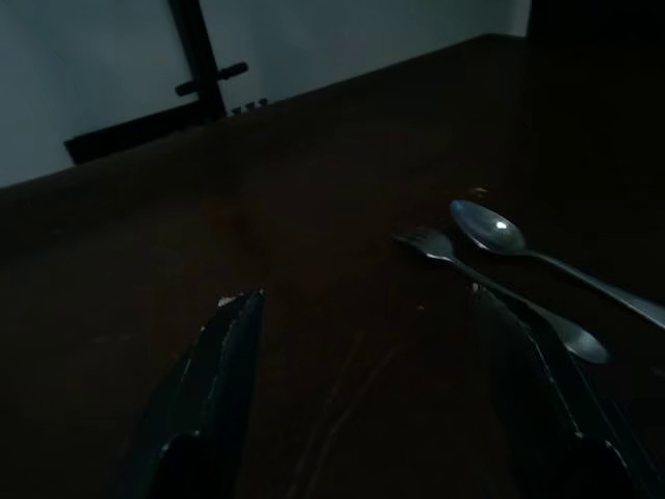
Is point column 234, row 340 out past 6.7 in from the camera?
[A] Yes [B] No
B
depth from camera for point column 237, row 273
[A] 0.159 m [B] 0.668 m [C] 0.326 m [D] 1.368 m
C
